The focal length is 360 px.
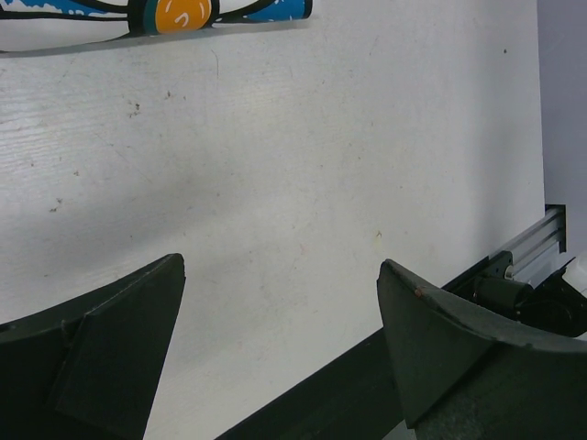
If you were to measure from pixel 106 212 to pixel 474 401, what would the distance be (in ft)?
0.766

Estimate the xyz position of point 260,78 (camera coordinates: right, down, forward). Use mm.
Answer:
(-26, -118, 292)

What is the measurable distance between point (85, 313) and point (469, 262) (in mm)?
510

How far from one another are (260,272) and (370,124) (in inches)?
7.38

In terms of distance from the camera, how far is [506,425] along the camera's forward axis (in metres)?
0.063

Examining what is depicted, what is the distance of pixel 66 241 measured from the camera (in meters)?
0.224

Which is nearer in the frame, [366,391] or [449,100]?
[366,391]

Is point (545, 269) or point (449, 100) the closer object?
point (449, 100)

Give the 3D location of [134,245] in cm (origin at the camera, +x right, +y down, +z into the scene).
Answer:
(-10.9, 1.5, 24.8)

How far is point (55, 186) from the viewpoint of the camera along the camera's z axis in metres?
0.219

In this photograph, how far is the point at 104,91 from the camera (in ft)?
0.752

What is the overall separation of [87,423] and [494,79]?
58.6 centimetres

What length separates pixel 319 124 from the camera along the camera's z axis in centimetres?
33.0

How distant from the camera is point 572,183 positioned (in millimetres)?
638

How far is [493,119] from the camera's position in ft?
1.658

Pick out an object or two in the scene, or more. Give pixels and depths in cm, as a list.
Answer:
- black rail (367, 376): 39.7 cm

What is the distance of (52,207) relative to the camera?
0.718ft

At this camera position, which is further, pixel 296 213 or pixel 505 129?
pixel 505 129
